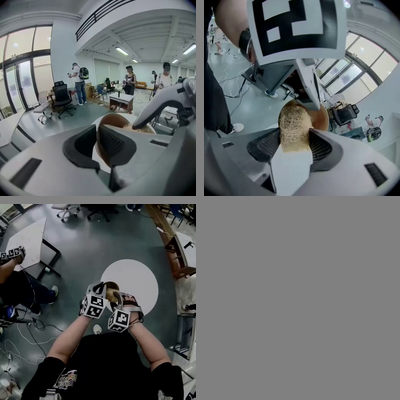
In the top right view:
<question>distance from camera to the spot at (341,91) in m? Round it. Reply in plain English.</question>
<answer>Somewhere near 2.7 metres.</answer>
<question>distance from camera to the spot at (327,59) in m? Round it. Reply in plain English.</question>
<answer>Somewhere near 3.4 metres.</answer>
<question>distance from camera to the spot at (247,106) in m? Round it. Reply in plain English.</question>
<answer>Somewhere near 0.7 metres.</answer>
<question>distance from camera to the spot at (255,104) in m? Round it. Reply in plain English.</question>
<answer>Somewhere near 0.8 metres.</answer>
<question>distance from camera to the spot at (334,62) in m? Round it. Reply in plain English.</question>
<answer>Somewhere near 3.0 metres.</answer>
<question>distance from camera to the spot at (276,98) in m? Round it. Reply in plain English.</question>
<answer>Somewhere near 1.2 metres.</answer>
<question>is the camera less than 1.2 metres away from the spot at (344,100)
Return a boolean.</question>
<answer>False</answer>
